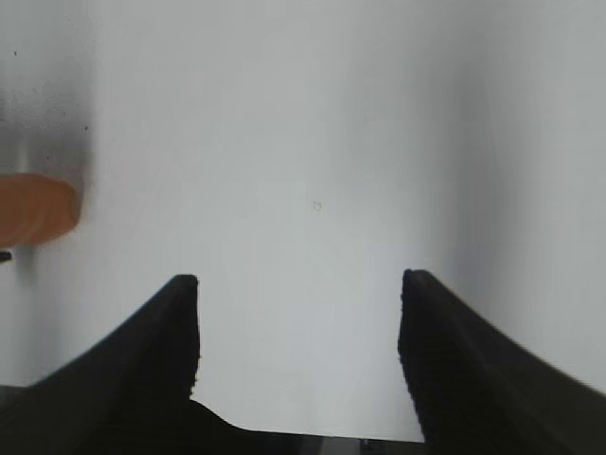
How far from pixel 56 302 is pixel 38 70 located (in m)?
0.205

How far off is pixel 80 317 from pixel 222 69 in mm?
249

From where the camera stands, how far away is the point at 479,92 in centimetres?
34.2

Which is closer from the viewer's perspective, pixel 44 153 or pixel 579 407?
pixel 579 407

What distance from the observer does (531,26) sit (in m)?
0.334

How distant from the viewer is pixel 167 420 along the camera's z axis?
9.7cm

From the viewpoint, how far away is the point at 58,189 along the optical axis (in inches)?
15.16

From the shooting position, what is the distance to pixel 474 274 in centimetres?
34.9

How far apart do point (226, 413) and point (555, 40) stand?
38.4 cm

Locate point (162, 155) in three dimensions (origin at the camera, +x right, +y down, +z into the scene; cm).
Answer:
(-12.0, -4.6, 39.2)

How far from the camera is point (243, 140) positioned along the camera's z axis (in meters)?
0.377

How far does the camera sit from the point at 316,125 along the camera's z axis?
36.5 centimetres

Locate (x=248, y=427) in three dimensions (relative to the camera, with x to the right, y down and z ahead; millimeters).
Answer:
(-47, 180, 389)

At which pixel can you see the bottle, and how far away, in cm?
(36, 207), 36.0 cm

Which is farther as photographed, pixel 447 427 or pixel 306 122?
pixel 306 122

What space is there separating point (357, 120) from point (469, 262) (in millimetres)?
136

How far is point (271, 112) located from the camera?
0.372 meters

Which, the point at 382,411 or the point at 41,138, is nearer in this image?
the point at 382,411
